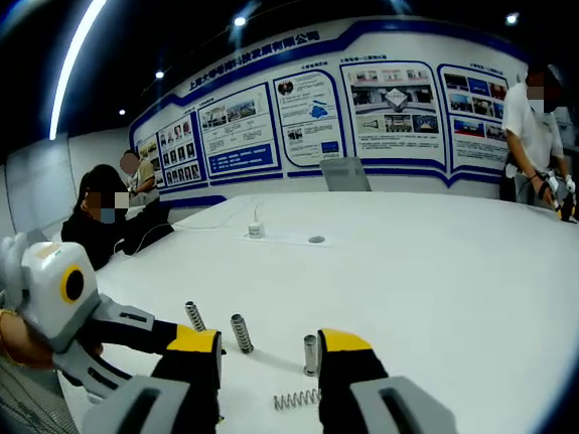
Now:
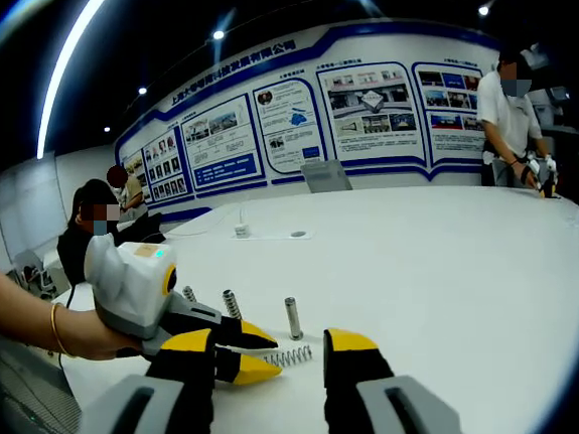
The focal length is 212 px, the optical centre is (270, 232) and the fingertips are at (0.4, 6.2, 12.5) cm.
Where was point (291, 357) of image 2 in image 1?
[303, 398]
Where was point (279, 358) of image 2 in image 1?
[290, 398]
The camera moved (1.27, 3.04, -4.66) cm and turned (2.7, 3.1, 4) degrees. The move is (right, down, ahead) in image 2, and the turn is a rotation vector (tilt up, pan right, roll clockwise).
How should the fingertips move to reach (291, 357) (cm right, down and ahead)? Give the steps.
Match in image 1: (303, 398)
Lens distortion: too large to triangulate
Depth by eye ≈ 19.9 cm
Right of the camera ≈ 2.2 cm
Down from the camera ≈ 13.6 cm
From the fingertips = (right, down, depth) - fingertips = (2.2, 13.6, 19.9) - (0.4, 6.2, 12.5) = (1.8, 7.4, 7.4) cm
Is that point where the fingertips would close? no
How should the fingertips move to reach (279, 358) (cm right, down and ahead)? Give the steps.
Match in image 1: (290, 398)
Lens distortion: too large to triangulate
Depth by eye ≈ 19.7 cm
Right of the camera ≈ 0.9 cm
Down from the camera ≈ 13.5 cm
From the fingertips = (right, down, depth) - fingertips = (0.9, 13.5, 19.7) - (0.4, 6.2, 12.5) = (0.5, 7.3, 7.2) cm
Is that point where the fingertips would close? no
